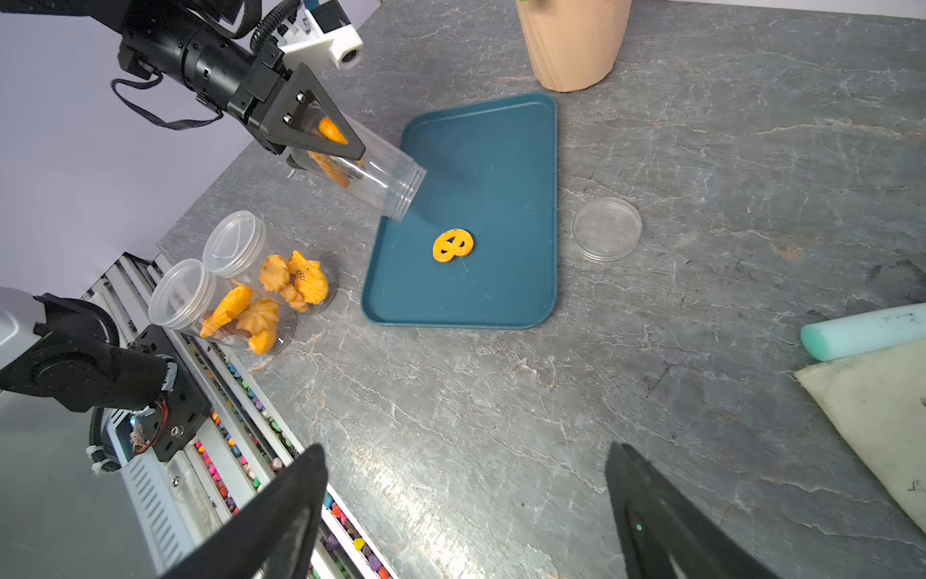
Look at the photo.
Which way would a fan aimed from the jar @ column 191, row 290 at the lid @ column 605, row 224 push the air, right or left as seen by the camera? Answer in JSON.
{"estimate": "right"}
Would nudging the camera leftward bring the lid closer to the middle of the view? Answer in JSON.
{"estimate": "no"}
Would cropping away the left half of the photo leave the jar in it? Answer in JSON.
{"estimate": "no"}
